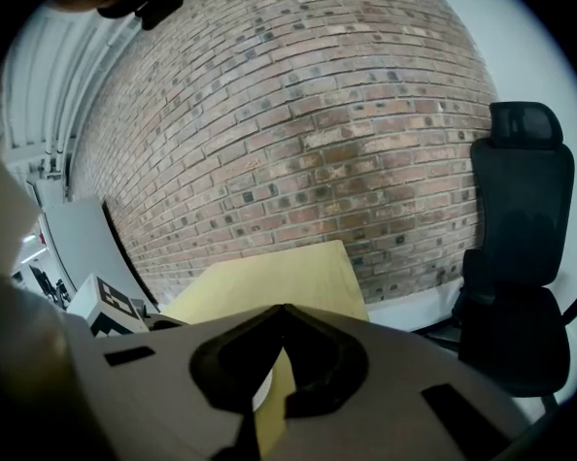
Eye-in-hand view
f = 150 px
distance the spot at pixel (175, 148) to the spot at pixel (316, 121) (inches) = 23.7
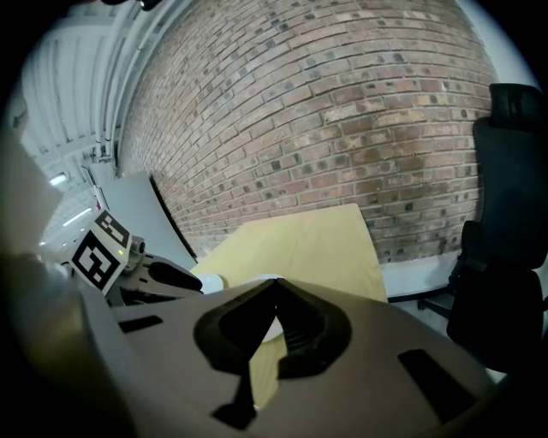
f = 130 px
distance the spot at pixel (334, 250) to the spot at pixel (217, 117) (inches) = 30.6
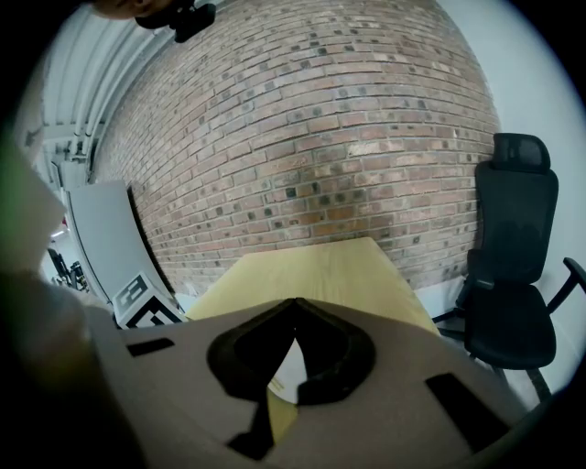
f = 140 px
distance the spot at pixel (381, 291) to the spot at pixel (239, 268) (inches) = 20.4
